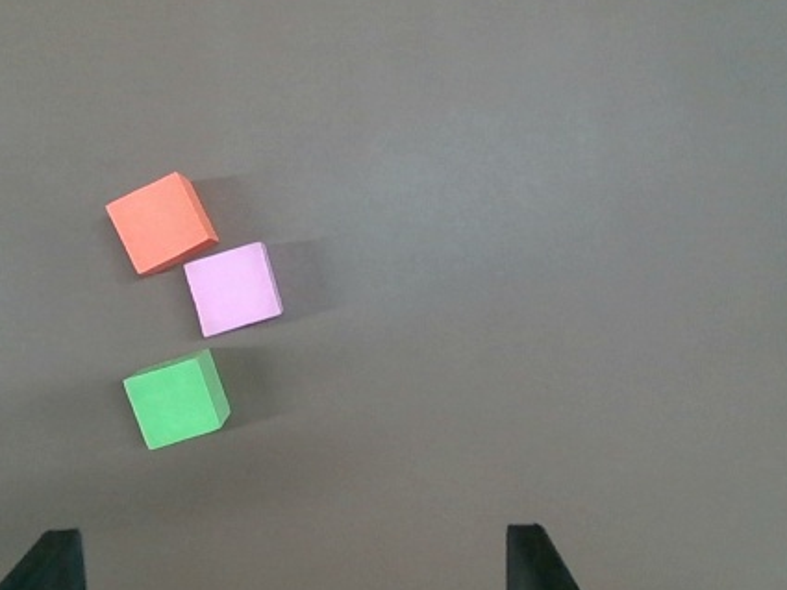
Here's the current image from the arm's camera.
Input: Move the end effector until it points at the pink block at (x=232, y=282) — how far in each direction, sideways and vertical? Roughly is fine.
Output: left: 7 cm / up: 1 cm
Input: Estimate how far the green block at (x=178, y=396) sits to the left or right of the gripper tips. Roughly is fine.
Output: left: 11 cm
Input: Say the depth of the green block at (x=178, y=396). Roughly is fine.
Output: 55 cm
Input: Compute the distance along the gripper's forward axis from the finger tips to the orange cube at (x=162, y=221). Roughly is fine.
Output: 40 cm
Input: How far is the orange cube at (x=162, y=221) laterally from where the fingertips are? Roughly is fine.
Output: left: 13 cm
Input: 90 cm forward along the gripper axis — would that still leave it short of the pink block at (x=232, y=282)? Reply YES or NO.
Output: NO
